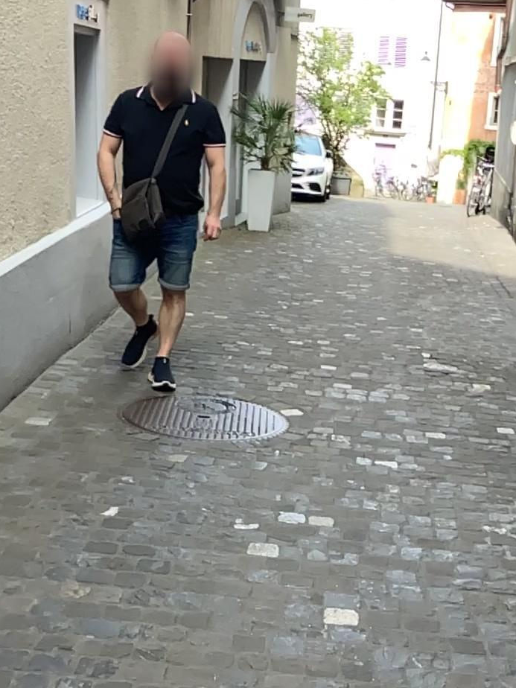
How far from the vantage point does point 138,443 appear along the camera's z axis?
4.63 meters

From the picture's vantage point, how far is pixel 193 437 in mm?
4760

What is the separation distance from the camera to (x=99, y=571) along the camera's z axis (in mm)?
3422

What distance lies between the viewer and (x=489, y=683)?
9.65 feet

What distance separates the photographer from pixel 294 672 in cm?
293
